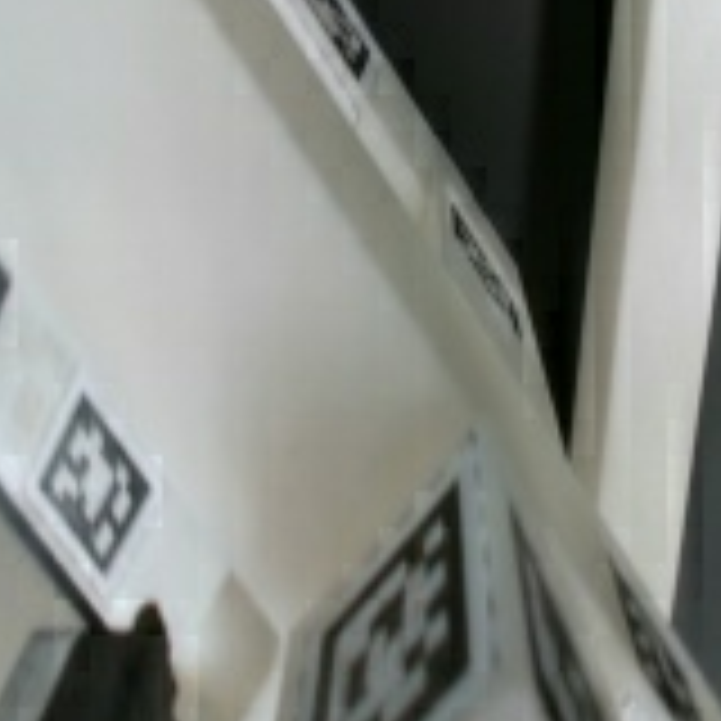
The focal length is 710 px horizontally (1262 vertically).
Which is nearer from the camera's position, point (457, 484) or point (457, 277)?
point (457, 484)

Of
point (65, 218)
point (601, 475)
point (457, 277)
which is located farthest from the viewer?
point (601, 475)

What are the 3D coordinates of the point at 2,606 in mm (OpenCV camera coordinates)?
(-57, 22, 122)

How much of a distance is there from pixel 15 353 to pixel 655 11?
0.491 ft

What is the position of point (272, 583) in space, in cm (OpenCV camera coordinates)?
(-1.1, 1.6, 9.6)

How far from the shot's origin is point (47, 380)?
0.573ft

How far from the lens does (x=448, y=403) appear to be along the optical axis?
0.295 ft

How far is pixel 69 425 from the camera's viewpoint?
6.92 inches

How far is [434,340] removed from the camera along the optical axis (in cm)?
9.1

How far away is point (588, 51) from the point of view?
175mm

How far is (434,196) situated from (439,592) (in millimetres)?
88

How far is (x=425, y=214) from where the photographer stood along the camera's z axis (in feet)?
0.47

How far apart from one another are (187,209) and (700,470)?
0.16 metres

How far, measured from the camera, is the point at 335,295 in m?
0.09

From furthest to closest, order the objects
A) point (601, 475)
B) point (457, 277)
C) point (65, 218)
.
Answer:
point (601, 475) → point (457, 277) → point (65, 218)

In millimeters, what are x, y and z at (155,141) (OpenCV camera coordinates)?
(-24, -15, 87)

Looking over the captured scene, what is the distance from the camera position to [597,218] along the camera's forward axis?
17.6cm

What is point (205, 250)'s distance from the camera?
3.52 inches

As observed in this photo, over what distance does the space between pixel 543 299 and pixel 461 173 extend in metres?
0.03

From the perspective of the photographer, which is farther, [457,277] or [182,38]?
[457,277]

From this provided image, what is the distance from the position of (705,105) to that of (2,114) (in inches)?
5.03

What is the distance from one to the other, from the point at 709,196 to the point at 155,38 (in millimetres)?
116
